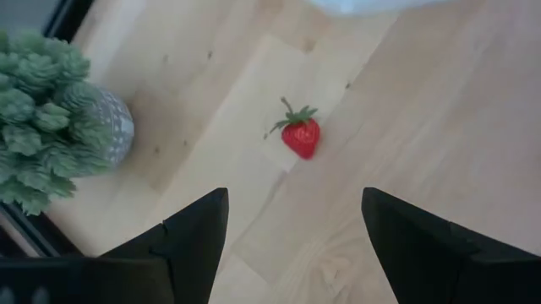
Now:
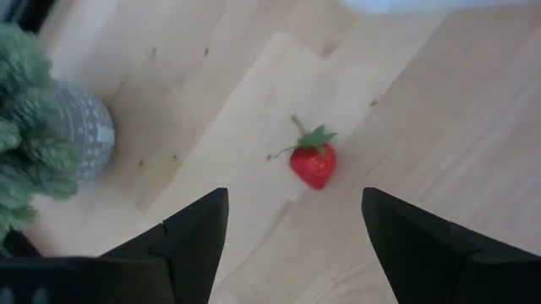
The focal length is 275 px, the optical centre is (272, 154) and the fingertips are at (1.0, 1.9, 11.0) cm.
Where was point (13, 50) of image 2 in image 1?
[62, 53]
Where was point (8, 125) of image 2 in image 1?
[59, 108]
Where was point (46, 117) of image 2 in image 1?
[86, 106]
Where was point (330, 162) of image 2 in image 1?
[314, 133]
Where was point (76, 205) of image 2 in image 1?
[101, 192]
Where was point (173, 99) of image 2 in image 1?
[183, 97]
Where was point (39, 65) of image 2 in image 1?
[82, 64]
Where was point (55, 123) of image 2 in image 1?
[91, 112]
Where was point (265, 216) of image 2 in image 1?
[264, 187]
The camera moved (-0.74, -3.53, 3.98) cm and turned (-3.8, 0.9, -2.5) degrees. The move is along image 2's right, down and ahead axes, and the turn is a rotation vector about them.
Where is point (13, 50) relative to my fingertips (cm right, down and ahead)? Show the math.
Same point in image 1: (62, 53)
Lens distortion: small
With the camera's turn undone = (62, 53) rotated by (3.8, -0.9, 2.5) degrees = (54, 21)
Parallax in x = 54 - 13 = 41 px
Pixels from centre = 54 - 272 = -218 px
Depth = (focal length × move right - pixels from centre × move ahead) / parallax = (275 × (-0.74) - (-218) × 3.98) / 41 = (-203.5 - (-867.64)) / 41 = 664.14 / 41 = 16.2 cm
Right of the camera ≈ -15.5 cm
Down from the camera ≈ -6.2 cm
Offset = (right, down, depth) - fingertips = (-15.5, -6.2, 16.2) - (1.0, 1.9, 11.0) = (-16.5, -8.1, 5.2) cm
Between the fingers? no
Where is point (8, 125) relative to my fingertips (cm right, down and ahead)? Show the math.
Same point in image 1: (59, 108)
Lens distortion: small
With the camera's turn undone = (59, 108) rotated by (3.8, -0.9, 2.5) degrees = (51, 79)
Parallax in y = 79 - 125 = -46 px
Pixels from centre = 79 - 154 = -75 px
Depth = (focal length × move down - pixels from centre × move ahead) / parallax = (275 × (-3.53) - (-75) × 3.98) / (-46) = (-970.75 - (-298.5)) / (-46) = -672.25 / (-46) = 14.6 cm
Right of the camera ≈ -14.3 cm
Down from the camera ≈ -1.6 cm
Offset = (right, down, depth) - fingertips = (-14.3, -1.6, 14.6) - (1.0, 1.9, 11.0) = (-15.3, -3.5, 3.6) cm
Between the fingers? no
